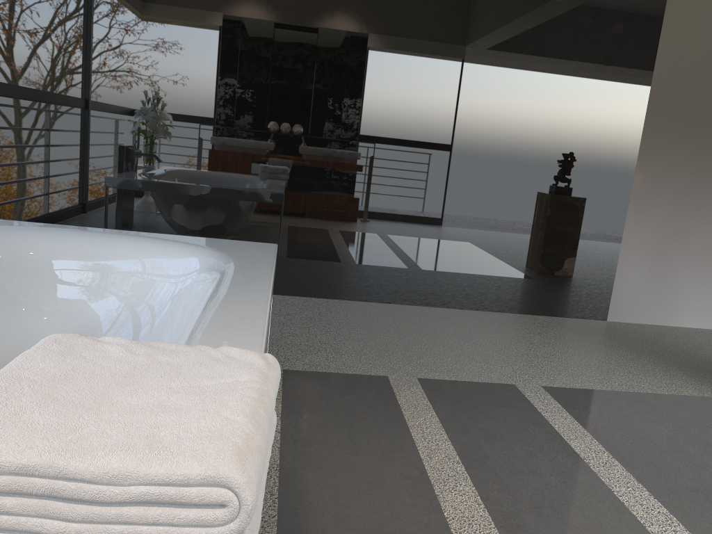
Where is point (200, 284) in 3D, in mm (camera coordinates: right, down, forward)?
(-508, 78, 2016)

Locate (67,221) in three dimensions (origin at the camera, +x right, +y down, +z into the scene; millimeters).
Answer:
(-1626, -222, 3470)

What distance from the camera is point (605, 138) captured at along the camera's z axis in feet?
12.1

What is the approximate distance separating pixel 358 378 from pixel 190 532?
1.97 metres

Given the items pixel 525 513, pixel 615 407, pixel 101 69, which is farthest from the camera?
pixel 101 69

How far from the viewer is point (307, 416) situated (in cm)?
209

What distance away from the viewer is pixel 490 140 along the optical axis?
3.63 meters

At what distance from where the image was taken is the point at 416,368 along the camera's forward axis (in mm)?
2672

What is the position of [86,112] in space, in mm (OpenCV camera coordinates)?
(-1473, -812, 3372)

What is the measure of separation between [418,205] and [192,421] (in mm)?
3141

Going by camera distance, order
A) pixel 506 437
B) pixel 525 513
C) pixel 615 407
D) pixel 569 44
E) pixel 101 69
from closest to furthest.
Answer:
pixel 525 513 → pixel 506 437 → pixel 615 407 → pixel 101 69 → pixel 569 44

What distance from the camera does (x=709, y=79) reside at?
369 centimetres

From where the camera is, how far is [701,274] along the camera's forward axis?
155 inches

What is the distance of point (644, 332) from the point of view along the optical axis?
3.74m

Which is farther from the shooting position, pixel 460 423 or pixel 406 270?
pixel 406 270

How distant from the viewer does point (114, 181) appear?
346 cm

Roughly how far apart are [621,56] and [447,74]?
1043 mm

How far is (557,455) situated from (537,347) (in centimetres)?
123

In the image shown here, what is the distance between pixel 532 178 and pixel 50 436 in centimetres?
348

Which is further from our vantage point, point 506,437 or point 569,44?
point 569,44

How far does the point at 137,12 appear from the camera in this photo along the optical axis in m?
3.30

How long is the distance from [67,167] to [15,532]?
3252 millimetres

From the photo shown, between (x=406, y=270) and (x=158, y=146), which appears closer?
(x=158, y=146)
